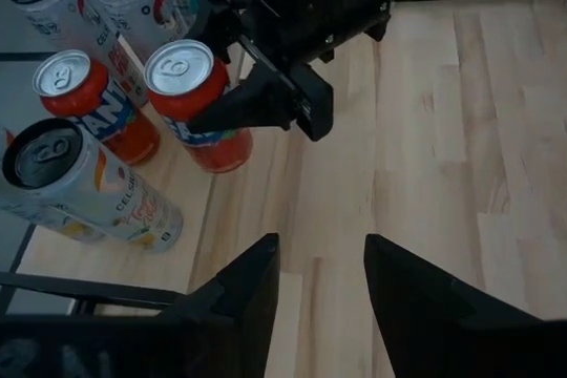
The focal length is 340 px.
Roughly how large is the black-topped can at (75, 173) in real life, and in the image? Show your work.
True span ≈ 15.7 cm
Edge pixels: (16, 138), (178, 233)
Span in pixels = √((178 - 16)² + (233 - 138)²) = 188 px
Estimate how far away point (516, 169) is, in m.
0.487
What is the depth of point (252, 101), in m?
0.256
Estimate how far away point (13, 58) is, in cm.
226.4
